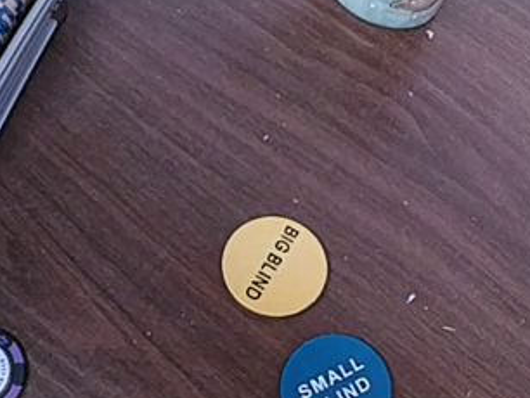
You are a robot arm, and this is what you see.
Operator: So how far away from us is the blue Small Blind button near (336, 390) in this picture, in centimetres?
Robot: I'd estimate 23.7 cm.
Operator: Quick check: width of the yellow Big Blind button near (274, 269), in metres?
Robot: It measures about 0.048 m.
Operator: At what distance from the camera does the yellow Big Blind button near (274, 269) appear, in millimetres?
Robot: The yellow Big Blind button near (274, 269) sits about 260 mm away.
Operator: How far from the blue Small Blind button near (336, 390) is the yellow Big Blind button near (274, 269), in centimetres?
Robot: I get 6.0 cm.
